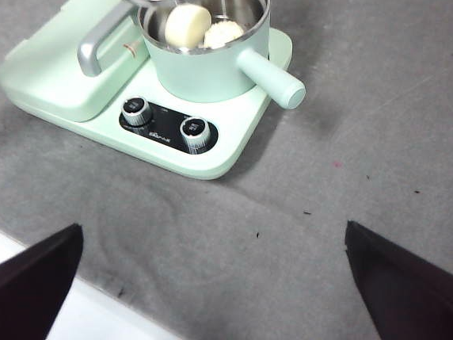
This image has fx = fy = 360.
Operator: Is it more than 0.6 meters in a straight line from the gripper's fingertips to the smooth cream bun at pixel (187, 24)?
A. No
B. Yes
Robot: A. No
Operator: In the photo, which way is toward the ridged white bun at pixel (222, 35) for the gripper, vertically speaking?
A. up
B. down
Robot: A. up
